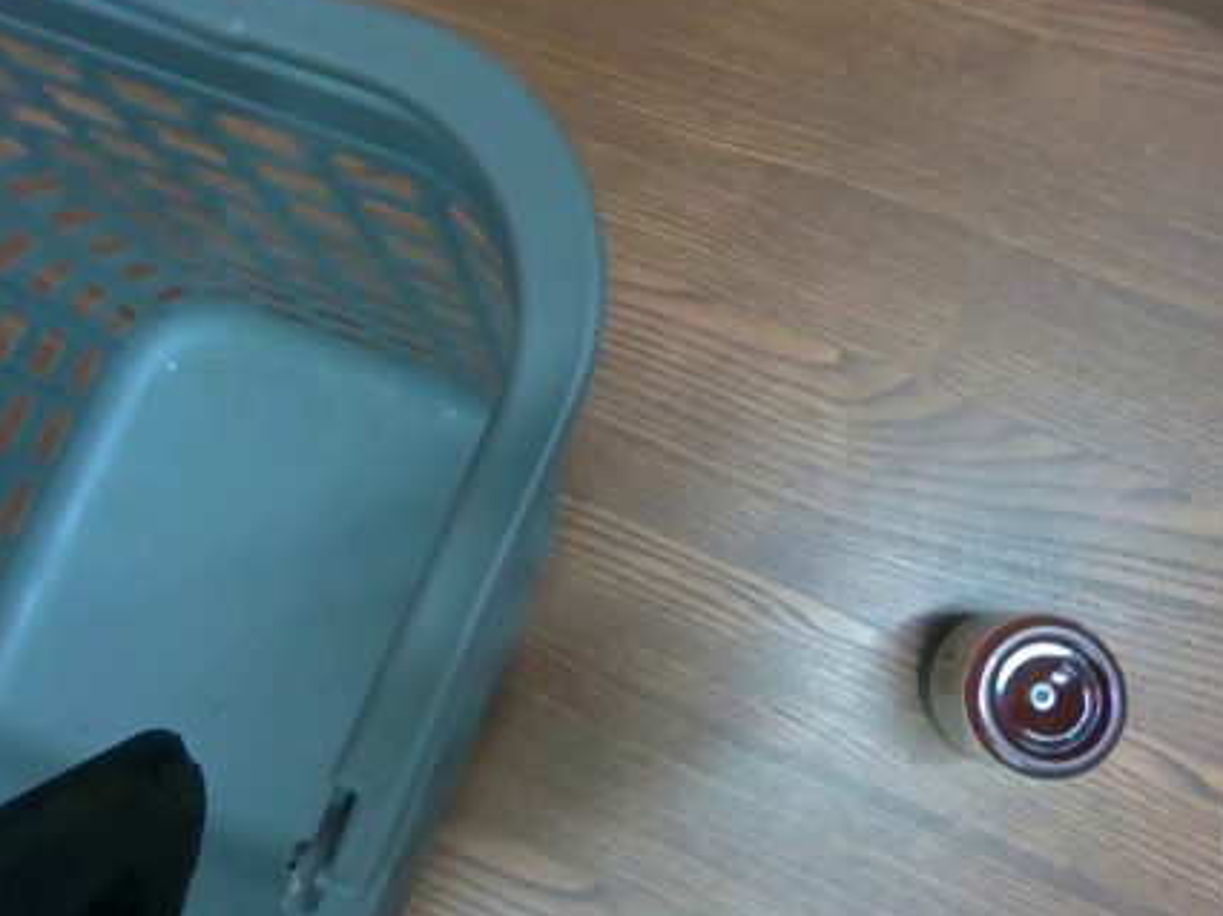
### Please work out how wide the brown-lidded jar is. [centimetres] Just the number.
7.7

### Work out how far the brown-lidded jar is from the camera's viewpoint. [centimetres] Just the number.
36.4

